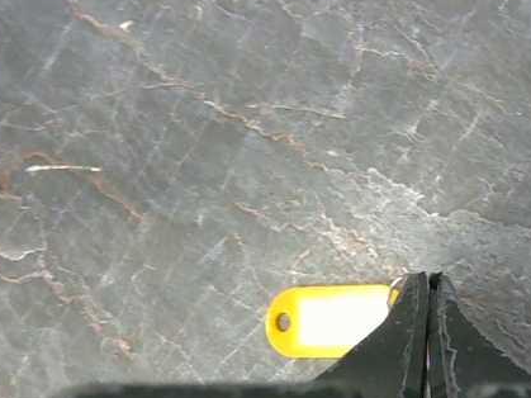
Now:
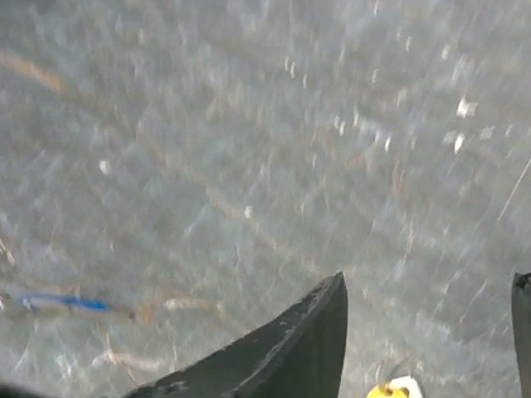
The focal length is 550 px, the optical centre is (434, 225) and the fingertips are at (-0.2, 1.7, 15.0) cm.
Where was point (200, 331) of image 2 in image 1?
[73, 206]
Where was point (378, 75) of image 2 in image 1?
out of view
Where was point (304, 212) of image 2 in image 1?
[203, 19]
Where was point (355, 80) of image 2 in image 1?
out of view
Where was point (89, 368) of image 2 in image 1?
out of view
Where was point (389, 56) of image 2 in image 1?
out of view
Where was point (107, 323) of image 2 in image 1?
out of view
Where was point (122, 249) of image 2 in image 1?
out of view
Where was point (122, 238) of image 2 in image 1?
out of view
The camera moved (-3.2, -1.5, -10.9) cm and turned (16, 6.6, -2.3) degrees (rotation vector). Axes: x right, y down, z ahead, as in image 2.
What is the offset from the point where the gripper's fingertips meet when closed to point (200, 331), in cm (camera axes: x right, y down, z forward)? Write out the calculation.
Match in image 1: (73, 206)
Lens distortion: small
With the camera's turn undone = (73, 206) rotated by (-16, -6.6, 2.3) degrees = (-40, 350)
Parallax in x = -40 − 200 = -240 px
Pixels from centre = -40 − 434 = -474 px
Depth = (focal length × move right − pixels from centre × move ahead) ÷ parallax = (550 × (-3.2) − (-474) × (-10.9)) ÷ (-240) = (-1760 − 5166.6) ÷ (-240) = -6926.6 ÷ (-240) = 28.9 cm
Right of the camera = (x − centre x) × depth ÷ focal length = (200 − 434) × 28.9 ÷ 550 = -12.3 cm
Down from the camera = (y − centre y) × depth ÷ focal length = (331 − 225) × 28.9 ÷ 550 = 5.6 cm
Offset = (right, down, depth) − fingertips = (-12.3, 5.6, 28.9) − (-0.2, 1.7, 15.0) = (-12.1, 3.9, 13.9) cm
Is that point where the fingertips would close? no
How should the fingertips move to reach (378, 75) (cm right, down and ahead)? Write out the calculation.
Match in image 1: out of view, so can't triangulate
Depth ≈ 34.9 cm
Right of the camera = (x − centre x) × depth ÷ focal length = (378 − 434) × 34.9 ÷ 550 = -3.6 cm
Down from the camera = (y − centre y) × depth ÷ focal length = (75 − 225) × 34.9 ÷ 550 = -9.5 cm
Offset = (right, down, depth) − fingertips = (-3.6, -9.5, 34.9) − (-0.2, 1.7, 15.0) = (-3.4, -11.2, 19.9) cm
Is that point where the fingertips would close? no
